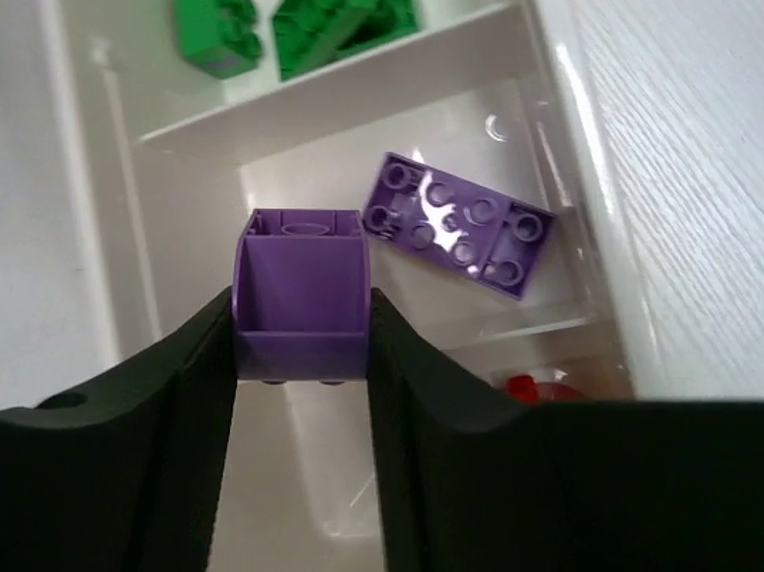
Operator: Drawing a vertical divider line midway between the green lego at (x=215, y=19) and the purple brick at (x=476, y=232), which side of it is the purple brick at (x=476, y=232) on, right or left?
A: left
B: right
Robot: B
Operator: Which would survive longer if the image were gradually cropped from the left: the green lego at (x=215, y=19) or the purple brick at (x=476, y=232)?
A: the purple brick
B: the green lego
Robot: A
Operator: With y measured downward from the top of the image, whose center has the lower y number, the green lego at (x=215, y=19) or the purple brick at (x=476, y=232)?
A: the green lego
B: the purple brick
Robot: A
